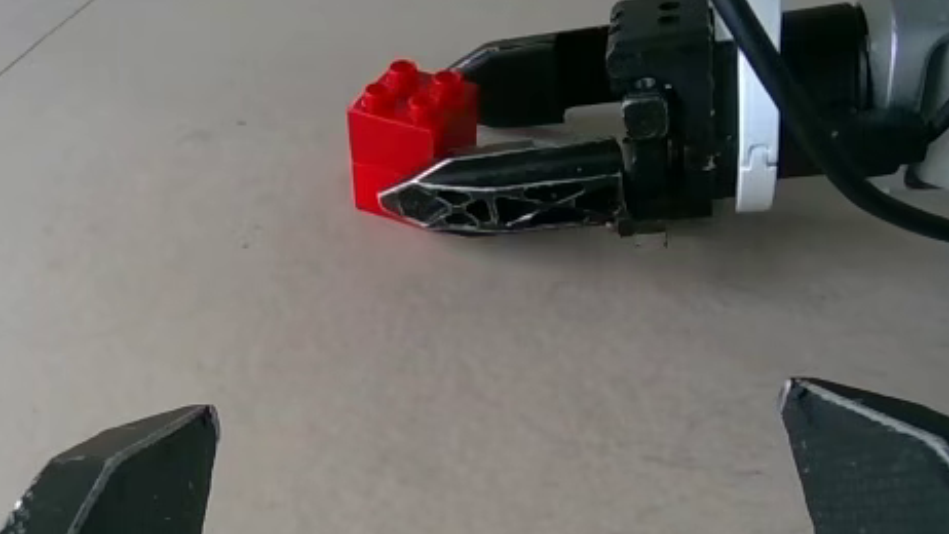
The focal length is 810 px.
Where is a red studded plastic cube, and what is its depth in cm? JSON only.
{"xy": [411, 118], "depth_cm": 24.3}
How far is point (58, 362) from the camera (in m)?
0.239
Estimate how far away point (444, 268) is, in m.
0.252
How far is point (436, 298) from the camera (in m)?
0.244
